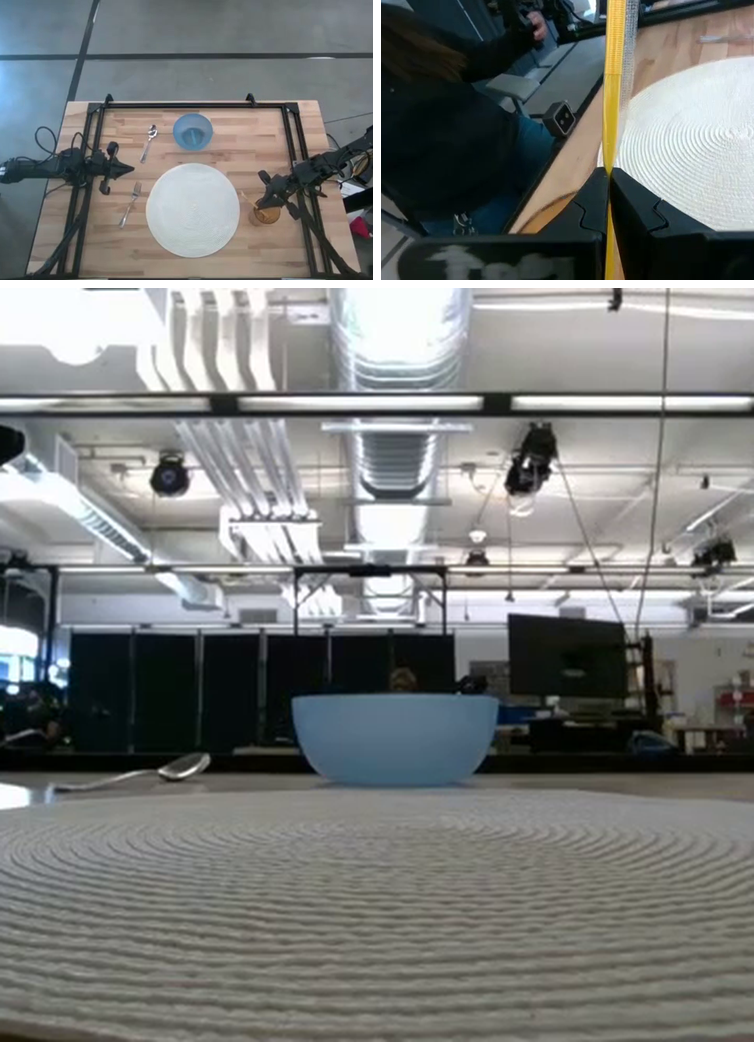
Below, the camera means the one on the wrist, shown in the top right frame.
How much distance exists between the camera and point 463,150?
606 millimetres

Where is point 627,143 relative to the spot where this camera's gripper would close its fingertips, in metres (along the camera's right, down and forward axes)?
(0.068, -0.013, 0.256)

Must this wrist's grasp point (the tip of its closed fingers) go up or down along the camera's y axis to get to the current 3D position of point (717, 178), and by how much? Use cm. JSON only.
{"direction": "down", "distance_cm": 2.4}

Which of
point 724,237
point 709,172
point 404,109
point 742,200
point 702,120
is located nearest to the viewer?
point 724,237

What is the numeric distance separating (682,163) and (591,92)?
0.882 ft

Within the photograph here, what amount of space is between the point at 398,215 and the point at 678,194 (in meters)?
0.84

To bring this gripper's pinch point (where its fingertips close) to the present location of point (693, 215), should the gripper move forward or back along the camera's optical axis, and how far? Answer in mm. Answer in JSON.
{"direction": "forward", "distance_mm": 139}

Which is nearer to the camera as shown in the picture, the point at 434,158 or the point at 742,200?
the point at 742,200

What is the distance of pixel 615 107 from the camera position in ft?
0.34

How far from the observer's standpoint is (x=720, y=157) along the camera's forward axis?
11.07 inches

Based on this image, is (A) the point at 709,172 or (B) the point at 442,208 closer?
(A) the point at 709,172

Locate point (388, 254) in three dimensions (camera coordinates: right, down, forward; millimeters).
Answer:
(-1061, 683, 1598)

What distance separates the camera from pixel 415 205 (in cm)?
59.8

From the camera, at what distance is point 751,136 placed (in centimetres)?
28.3

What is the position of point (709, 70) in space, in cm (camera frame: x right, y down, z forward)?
(24.4, -11.9, 41.0)

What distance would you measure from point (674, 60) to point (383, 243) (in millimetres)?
1937

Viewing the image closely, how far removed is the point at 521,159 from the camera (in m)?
0.71

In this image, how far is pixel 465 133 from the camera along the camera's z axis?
612mm

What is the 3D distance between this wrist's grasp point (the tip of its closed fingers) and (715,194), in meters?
0.20

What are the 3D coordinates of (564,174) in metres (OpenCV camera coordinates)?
(-0.003, 0.050, 0.376)

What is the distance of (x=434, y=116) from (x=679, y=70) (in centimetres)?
51.8

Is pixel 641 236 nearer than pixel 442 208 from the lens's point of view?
Yes

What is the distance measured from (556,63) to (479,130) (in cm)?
247.9

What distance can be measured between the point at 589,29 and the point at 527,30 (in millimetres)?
216

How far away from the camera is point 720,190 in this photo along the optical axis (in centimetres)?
25.3

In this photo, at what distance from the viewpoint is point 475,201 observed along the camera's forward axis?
631 millimetres

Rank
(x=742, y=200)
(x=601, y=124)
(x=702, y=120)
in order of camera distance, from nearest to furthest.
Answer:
(x=742, y=200), (x=702, y=120), (x=601, y=124)
